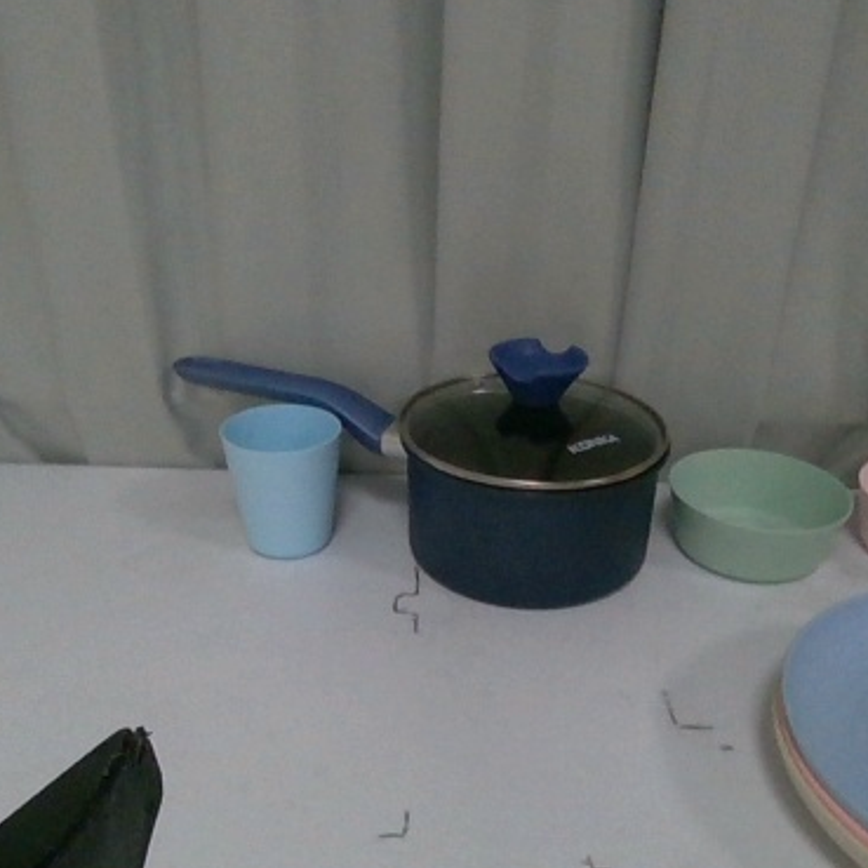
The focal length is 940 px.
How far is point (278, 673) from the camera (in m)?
0.52
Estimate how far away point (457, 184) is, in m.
0.58
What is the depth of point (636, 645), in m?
0.55
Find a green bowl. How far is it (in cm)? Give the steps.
Pixel: (760, 537)
Opposite edges: (671, 516), (848, 516)
Span in pixels = 848 - 671 = 177 px
Real span ≈ 11.3 cm
Depth = focal length · real span / span in pixels = 940 · 11.3 / 177 = 60.0 cm
